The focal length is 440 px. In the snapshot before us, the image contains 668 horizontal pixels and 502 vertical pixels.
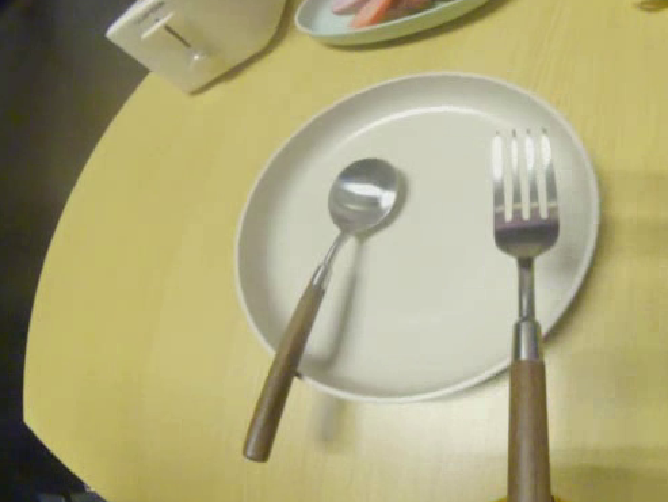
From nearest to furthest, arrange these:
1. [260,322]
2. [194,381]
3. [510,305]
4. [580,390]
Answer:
[580,390], [510,305], [260,322], [194,381]

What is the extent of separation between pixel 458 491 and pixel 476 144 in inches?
8.90

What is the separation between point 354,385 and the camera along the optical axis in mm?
219

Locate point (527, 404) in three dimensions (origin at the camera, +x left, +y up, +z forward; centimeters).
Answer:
(-5.3, -5.0, 11.0)

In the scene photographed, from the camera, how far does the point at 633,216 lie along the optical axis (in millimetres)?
200

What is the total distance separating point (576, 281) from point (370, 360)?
0.380 ft

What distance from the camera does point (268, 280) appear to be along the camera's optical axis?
27.6cm

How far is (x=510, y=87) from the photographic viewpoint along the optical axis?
0.24 metres

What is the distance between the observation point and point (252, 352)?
279mm

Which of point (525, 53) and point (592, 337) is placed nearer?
point (592, 337)

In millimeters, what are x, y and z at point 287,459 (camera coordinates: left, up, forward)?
(37, -134, 239)

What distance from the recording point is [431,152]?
0.877ft

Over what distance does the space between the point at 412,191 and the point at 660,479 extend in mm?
227

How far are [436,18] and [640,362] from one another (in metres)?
0.33

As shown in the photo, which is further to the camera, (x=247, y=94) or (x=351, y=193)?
(x=247, y=94)

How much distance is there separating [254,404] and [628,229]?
25.0cm

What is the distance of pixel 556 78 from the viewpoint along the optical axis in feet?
0.87

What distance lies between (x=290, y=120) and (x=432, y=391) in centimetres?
27.0

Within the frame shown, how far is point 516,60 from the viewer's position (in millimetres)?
286

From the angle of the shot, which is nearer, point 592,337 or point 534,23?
point 592,337

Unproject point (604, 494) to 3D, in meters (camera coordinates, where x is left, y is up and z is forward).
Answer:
(-0.118, -0.131, 0.148)

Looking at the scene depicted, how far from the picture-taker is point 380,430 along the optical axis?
0.719ft

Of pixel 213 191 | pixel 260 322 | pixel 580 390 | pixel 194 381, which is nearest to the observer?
pixel 580 390
